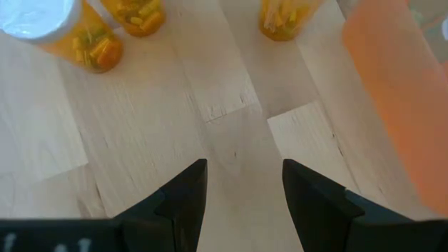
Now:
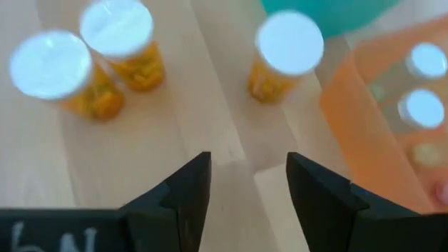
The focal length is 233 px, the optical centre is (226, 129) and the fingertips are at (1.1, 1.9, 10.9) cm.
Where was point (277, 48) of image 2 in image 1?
out of view
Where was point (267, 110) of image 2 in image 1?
[281, 47]
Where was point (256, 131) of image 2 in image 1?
[269, 73]
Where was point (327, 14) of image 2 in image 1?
out of view
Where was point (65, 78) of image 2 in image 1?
[49, 13]
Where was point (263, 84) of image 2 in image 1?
[275, 16]
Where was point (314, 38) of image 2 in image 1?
out of view
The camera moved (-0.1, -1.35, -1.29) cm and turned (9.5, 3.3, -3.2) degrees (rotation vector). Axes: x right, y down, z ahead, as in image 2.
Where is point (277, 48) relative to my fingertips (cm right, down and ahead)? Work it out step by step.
Same point in image 1: out of view, so can't triangulate
Estimated depth ≈ 14.7 cm
Right of the camera = (x - centre x) * depth / focal length = (277 - 226) * 14.7 / 233 = 3.2 cm
Down from the camera = (y - centre y) * depth / focal length = (48 - 129) * 14.7 / 233 = -5.1 cm
From the fingertips = (right, down, depth) - fingertips = (3.2, -5.1, 14.7) - (1.1, 1.9, 10.9) = (2.1, -7.0, 3.8) cm
Would the fingertips close on that exact spot? no
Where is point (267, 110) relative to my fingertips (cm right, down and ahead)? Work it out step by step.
Same point in image 1: (281, 47)
Lens distortion: small
With the camera's turn undone = (281, 47) rotated by (-9.5, -3.3, 3.2) degrees = (268, 92)
Disparity in y = 92 - 110 = -18 px
Pixels from centre = 92 - 129 = -37 px
Depth = (focal length * move down - pixels from centre * move ahead) / disparity = (233 * (-1.35) - (-37) * (-1.29)) / (-18) = (-314.55 - 47.73) / (-18) = -362.28 / (-18) = 20.1 cm
Right of the camera = (x - centre x) * depth / focal length = (267 - 226) * 20.1 / 233 = 3.5 cm
Down from the camera = (y - centre y) * depth / focal length = (110 - 129) * 20.1 / 233 = -1.6 cm
From the fingertips = (right, down, depth) - fingertips = (3.5, -1.6, 20.1) - (1.1, 1.9, 10.9) = (2.4, -3.5, 9.2) cm
Would the fingertips close on that exact spot? no
